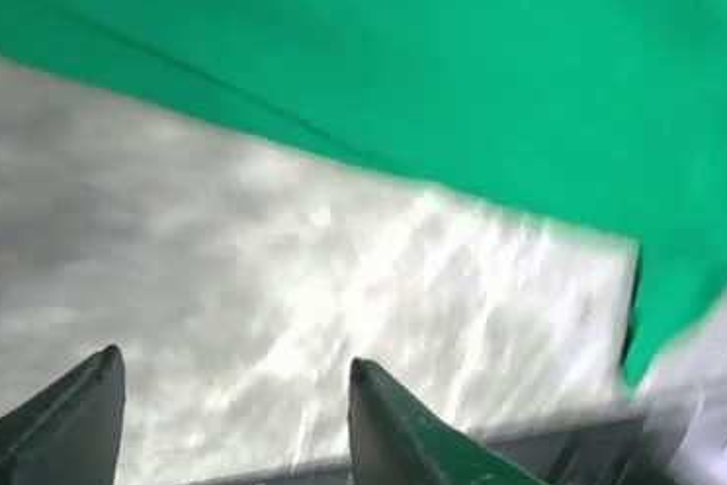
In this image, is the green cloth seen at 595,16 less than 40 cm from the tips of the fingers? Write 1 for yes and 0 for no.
1
